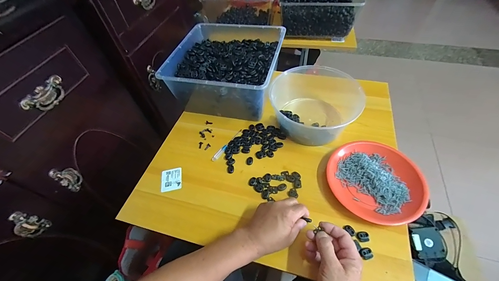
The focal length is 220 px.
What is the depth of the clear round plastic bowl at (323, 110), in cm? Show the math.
Edges: (270, 100), (365, 100)
Physical span ≈ 25.2 cm
Span in pixels = 365 - 270 = 95 px
Distance = focal length * physical span / span in pixels = 220 * 25.2 / 95 = 58.4 cm
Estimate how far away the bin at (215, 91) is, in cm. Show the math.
Edges: (155, 72), (273, 72)
Physical span ≈ 35.8 cm
Span in pixels = 273 - 155 = 118 px
Distance = focal length * physical span / span in pixels = 220 * 35.8 / 118 = 66.7 cm
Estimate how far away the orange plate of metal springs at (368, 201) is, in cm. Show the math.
Edges: (327, 183), (427, 183)
Physical span ≈ 21.7 cm
Span in pixels = 427 - 327 = 100 px
Distance = focal length * physical span / span in pixels = 220 * 21.7 / 100 = 47.7 cm
